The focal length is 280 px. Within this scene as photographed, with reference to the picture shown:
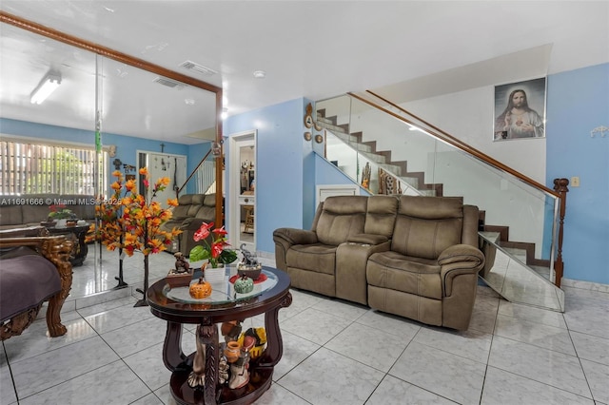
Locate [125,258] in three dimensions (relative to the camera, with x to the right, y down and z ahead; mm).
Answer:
(-1895, 588, 2914)

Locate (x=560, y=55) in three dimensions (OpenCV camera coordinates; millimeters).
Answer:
(2697, -1546, 2900)

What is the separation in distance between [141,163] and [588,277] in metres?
5.17

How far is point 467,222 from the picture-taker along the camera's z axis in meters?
2.63

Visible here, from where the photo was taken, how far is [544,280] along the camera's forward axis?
2.68m

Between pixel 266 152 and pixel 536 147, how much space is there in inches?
150

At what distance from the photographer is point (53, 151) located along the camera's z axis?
261 cm

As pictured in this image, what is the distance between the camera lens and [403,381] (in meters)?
1.56

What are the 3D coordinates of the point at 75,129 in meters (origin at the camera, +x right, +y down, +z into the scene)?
(-2.26, -0.72, 2.73)

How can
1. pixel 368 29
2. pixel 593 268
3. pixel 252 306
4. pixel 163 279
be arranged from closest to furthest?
pixel 252 306 < pixel 163 279 < pixel 368 29 < pixel 593 268

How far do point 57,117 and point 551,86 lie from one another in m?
5.43

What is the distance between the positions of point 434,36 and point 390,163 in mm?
1581

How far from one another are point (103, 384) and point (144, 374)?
0.64ft

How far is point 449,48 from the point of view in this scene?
110 inches

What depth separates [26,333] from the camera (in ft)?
6.78

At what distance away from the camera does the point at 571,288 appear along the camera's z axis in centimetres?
313

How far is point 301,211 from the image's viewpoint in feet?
13.7

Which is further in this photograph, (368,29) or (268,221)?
(268,221)

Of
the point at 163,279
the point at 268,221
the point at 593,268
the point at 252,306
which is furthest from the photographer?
the point at 268,221

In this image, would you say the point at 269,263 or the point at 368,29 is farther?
the point at 269,263

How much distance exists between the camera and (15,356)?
177 cm

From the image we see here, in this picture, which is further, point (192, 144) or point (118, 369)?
point (192, 144)

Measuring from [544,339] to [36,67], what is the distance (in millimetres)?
4946
